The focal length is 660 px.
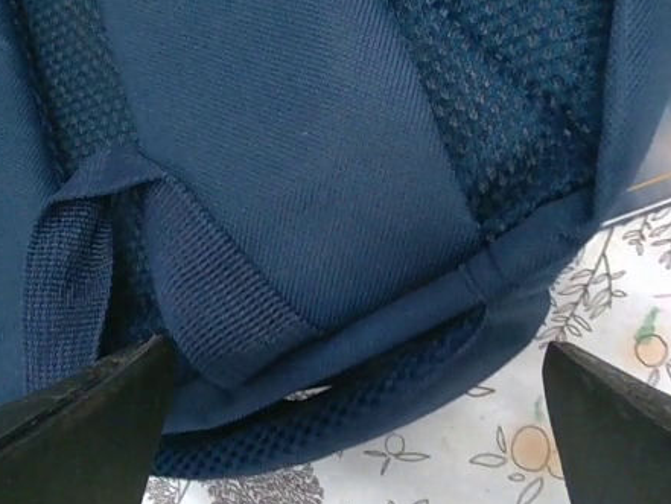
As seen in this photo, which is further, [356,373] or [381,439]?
[381,439]

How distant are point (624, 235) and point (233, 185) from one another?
106mm

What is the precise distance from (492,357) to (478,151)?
43 millimetres

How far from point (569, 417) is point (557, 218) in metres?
0.04

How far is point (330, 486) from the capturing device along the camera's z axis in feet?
0.69

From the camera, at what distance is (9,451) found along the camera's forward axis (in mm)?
86

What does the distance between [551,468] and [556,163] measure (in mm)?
96

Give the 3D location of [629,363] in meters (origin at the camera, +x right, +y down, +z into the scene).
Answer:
(0.079, 0.030, 0.172)

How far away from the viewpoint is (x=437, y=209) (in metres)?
0.13

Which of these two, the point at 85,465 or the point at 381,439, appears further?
the point at 381,439

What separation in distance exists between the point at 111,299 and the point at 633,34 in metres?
0.13

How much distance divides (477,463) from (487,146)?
4.05 inches

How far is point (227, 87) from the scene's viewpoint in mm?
139

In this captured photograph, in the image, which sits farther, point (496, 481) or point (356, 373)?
point (496, 481)

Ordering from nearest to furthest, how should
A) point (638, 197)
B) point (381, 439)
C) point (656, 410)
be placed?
point (656, 410)
point (638, 197)
point (381, 439)

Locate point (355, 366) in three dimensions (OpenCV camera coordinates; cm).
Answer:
(0.4, 2.4, 13.6)

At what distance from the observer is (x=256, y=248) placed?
5.35 inches

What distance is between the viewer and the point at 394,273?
5.17 inches

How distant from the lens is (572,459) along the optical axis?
4.92 inches

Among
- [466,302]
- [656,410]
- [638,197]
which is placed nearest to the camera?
[656,410]

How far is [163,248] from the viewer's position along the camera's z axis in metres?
0.14

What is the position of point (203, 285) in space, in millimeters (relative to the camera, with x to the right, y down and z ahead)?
(-28, 7, 138)

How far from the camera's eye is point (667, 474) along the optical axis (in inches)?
3.37
